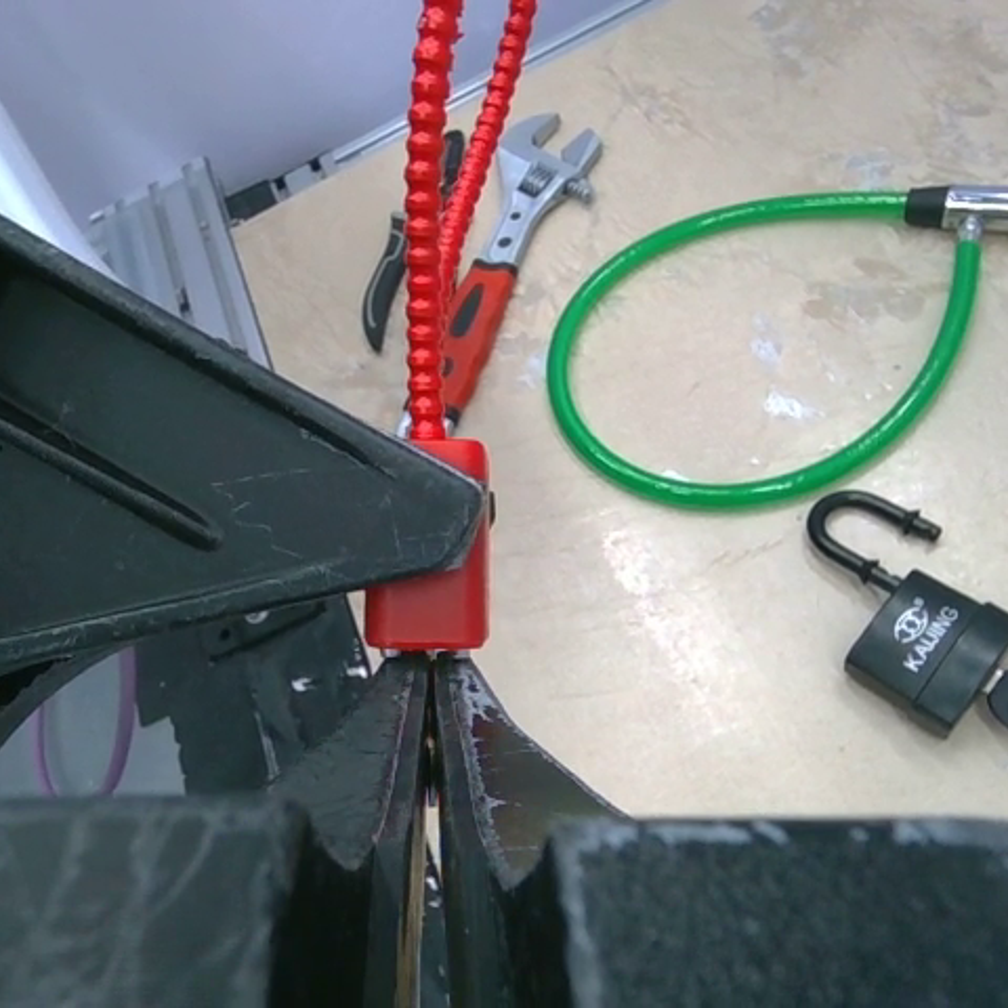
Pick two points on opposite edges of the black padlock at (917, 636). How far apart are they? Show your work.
True span ≈ 5.6 cm
Endpoints: (864, 684), (964, 595)
Apparent span = √((964 − 864)² + (684 − 595)²) = 134 px
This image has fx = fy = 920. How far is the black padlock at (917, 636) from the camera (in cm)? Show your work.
Distance from the camera = focal length × true span / apparent span = 920 × 5.6 / 134 = 38.4 cm
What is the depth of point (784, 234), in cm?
50.9
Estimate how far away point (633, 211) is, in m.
0.549
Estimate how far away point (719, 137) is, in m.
0.553
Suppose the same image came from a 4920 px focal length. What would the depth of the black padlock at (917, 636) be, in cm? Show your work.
Distance from the camera = focal length × true span / apparent span = 4920 × 5.6 / 134 = 205.6 cm
